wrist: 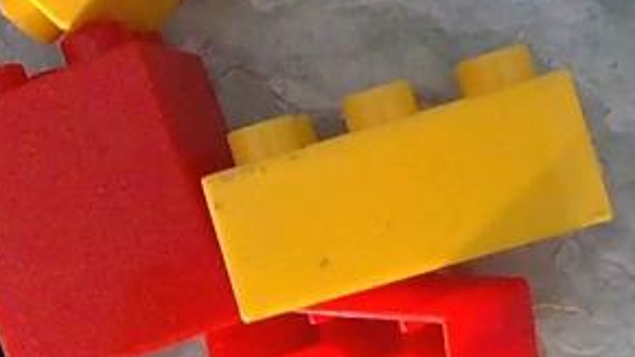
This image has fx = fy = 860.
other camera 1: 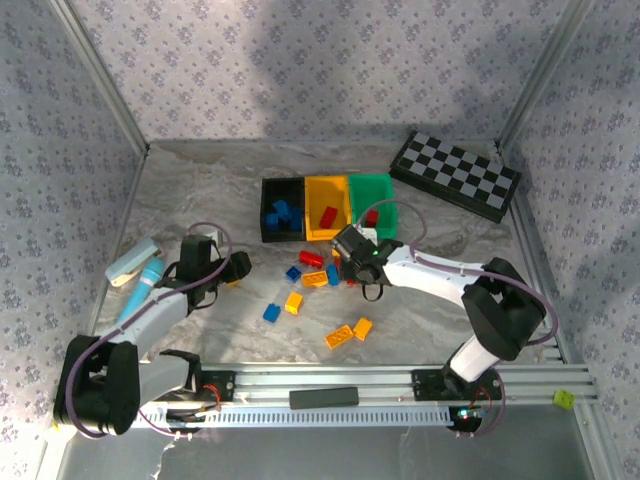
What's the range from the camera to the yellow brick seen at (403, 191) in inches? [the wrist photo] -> 4.4 in.
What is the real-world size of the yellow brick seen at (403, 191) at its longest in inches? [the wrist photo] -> 1.9 in.
